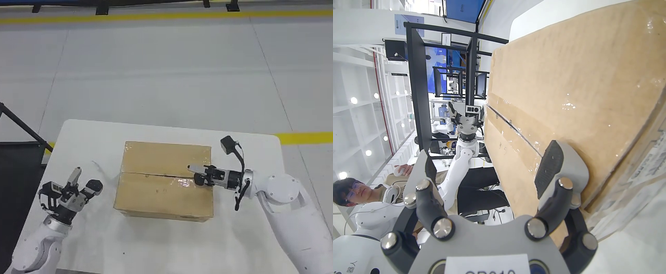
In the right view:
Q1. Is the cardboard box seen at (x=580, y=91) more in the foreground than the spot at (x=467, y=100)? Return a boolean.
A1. True

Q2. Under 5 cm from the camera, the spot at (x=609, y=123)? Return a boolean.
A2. False

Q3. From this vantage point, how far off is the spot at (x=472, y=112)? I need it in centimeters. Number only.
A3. 51.2

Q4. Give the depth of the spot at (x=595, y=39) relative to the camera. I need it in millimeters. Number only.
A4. 70

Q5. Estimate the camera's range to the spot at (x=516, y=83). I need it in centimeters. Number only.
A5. 17.6

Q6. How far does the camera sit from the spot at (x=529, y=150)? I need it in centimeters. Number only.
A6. 15.2

